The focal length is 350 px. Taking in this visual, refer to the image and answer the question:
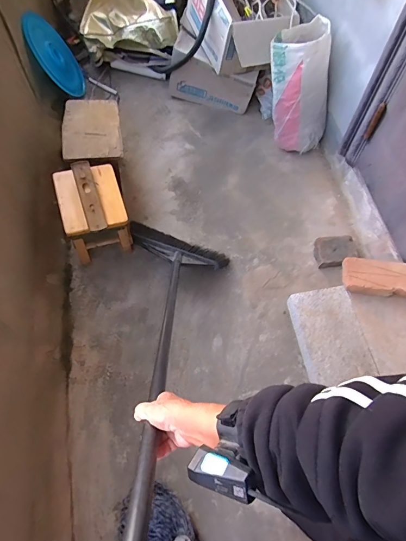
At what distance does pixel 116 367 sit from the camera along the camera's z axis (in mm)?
1192

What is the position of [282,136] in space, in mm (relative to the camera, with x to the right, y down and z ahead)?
(355, -600, 1571)

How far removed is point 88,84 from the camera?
167.5 cm

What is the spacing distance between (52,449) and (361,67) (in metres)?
1.636

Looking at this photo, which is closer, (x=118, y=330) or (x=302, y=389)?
(x=302, y=389)

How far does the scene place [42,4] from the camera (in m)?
1.640

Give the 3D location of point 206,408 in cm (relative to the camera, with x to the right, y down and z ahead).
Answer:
(0.4, 16.6, 42.4)

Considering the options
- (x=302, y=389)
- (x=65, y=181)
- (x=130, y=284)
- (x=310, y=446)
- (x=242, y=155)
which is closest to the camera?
(x=310, y=446)

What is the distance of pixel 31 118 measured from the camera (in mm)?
1317

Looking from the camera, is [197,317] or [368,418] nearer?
[368,418]

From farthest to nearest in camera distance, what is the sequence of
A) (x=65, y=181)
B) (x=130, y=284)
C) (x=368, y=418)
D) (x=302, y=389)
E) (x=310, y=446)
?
(x=130, y=284) → (x=65, y=181) → (x=302, y=389) → (x=310, y=446) → (x=368, y=418)

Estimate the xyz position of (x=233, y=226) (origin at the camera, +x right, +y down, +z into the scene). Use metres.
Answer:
(0.125, -0.181, 1.448)

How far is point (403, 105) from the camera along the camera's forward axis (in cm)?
112.3

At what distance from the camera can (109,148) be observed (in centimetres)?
124.3

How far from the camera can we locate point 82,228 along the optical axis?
1.123 metres

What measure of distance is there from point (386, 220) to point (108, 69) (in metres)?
1.436

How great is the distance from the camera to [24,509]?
926 millimetres

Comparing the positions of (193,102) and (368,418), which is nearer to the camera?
(368,418)

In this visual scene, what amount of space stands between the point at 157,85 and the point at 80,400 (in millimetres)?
1455

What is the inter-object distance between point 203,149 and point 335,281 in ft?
2.638

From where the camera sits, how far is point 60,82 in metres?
1.494

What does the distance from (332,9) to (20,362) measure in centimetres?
165.5

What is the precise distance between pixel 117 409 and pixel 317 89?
1.395m
